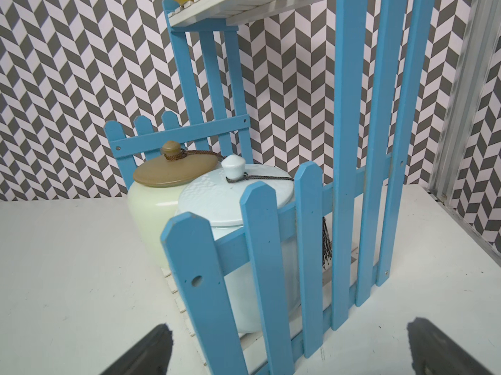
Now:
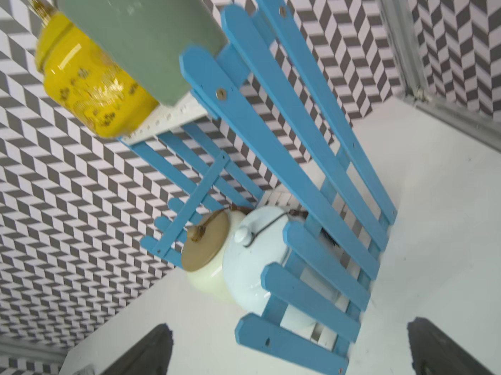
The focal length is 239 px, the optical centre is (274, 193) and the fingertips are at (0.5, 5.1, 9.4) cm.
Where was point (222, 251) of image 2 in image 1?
[190, 183]
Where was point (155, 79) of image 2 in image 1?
out of view
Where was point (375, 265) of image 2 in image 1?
[344, 314]
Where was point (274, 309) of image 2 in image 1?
[230, 250]
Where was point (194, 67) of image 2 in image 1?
out of view
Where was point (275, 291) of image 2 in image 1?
[249, 225]
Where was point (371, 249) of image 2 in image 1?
[351, 290]
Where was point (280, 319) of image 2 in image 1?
[228, 270]
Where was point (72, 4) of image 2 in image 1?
out of view
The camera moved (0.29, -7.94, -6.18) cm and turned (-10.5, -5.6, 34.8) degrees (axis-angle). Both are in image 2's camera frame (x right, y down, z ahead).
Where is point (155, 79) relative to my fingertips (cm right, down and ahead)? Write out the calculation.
Same point in image 1: out of view, so can't triangulate
Estimated depth ≈ 17.6 cm
Right of the camera ≈ -8.8 cm
Down from the camera ≈ -7.9 cm
Offset = (right, down, depth) − fingertips = (-8.8, -7.9, 17.6) − (0.5, 5.1, 9.4) = (-9.3, -13.0, 8.2) cm
Between the fingers? no
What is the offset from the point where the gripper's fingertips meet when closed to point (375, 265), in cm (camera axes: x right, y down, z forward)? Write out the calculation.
Same point in image 1: (344, 314)
Lens distortion: small
Corrected for the turn = (344, 314) rotated by (10.5, 5.6, -34.8) degrees = (409, 204)
Parallax in y = 204 − 265 = -61 px
Pixels from centre = 204 − 193 = 11 px
Depth = (focal length × move down − pixels from centre × move ahead) / parallax = (239 × (-7.94) − 11 × (-6.18)) / (-61) = (-1897.66 − (-67.98)) / (-61) = -1829.68 / (-61) = 30.0 cm
Right of the camera ≈ 12.7 cm
Down from the camera ≈ 8.5 cm
Offset = (right, down, depth) − fingertips = (12.7, 8.5, 30.0) − (0.5, 5.1, 9.4) = (12.2, 3.4, 20.6) cm
Between the fingers? no
